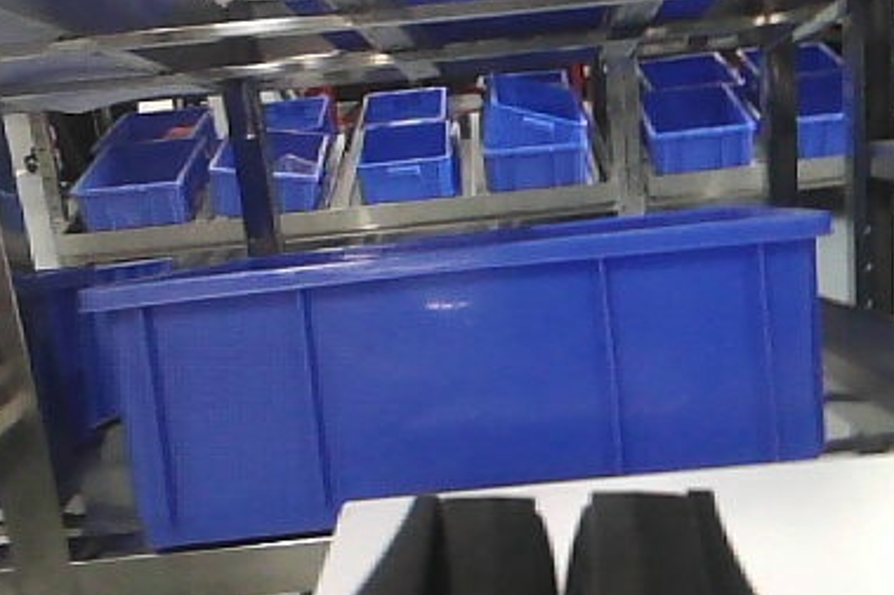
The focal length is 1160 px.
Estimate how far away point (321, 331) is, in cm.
72.8
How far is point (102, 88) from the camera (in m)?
1.229
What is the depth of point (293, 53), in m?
1.155
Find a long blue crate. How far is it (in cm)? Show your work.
Location: (472, 367)
Edges: (125, 421), (819, 326)
Span in pixels = sqrt((819 - 125)^2 + (421 - 326)^2) = 700 px
Real span ≈ 44.3 cm
Depth = focal length * real span / span in pixels = 1160 * 44.3 / 700 = 73.4 cm
